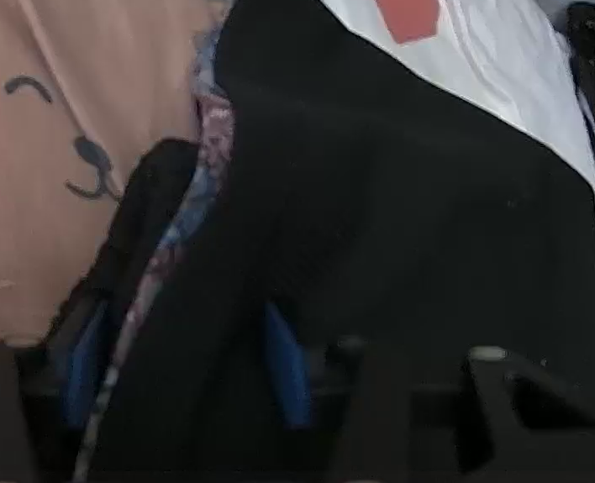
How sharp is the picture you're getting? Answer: Soft and slightly blurry.
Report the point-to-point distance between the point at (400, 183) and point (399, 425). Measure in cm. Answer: roughly 13.9 cm
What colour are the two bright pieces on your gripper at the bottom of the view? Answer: They are blue.
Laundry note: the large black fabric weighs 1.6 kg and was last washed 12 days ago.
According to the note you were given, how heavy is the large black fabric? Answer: The note says it weighs 1.6 kg.
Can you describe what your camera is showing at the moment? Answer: I see a close-up of several overlapping pieces of fabric, with a large dark one across the middle, a tan one with a simple printed design on the left and a white one at the upper right. A narrow floral strip runs along the edge of the dark fabric. Dark gripper parts with blue pieces show along the bottom.
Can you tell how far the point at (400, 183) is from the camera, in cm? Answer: 20.9 cm or so.
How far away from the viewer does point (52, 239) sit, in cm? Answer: The depth is 15.0 cm.
